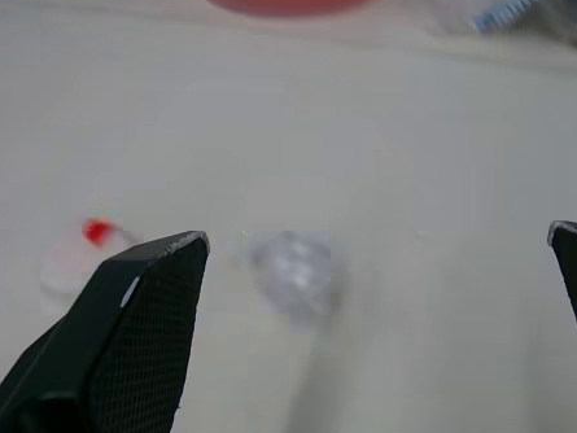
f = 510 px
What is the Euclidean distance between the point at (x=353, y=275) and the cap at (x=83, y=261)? My estimate is 111 mm.
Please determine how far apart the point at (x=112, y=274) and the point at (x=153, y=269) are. Looks like 6 mm.
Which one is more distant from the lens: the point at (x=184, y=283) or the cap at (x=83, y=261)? The farther one is the cap at (x=83, y=261).
